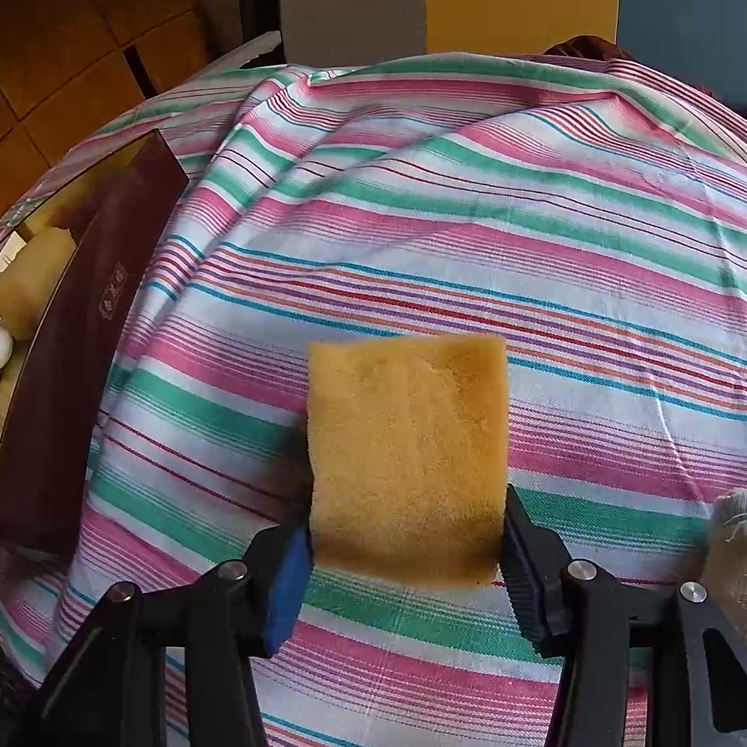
Where the yellow sponge is the reference, is the box at (68, 353) right or left of it in the photo?
[A] left [B] right
[A]
So the gripper opens to 0.1 m. Is the yellow sponge narrow enough for it?
[A] Yes [B] No
[A]
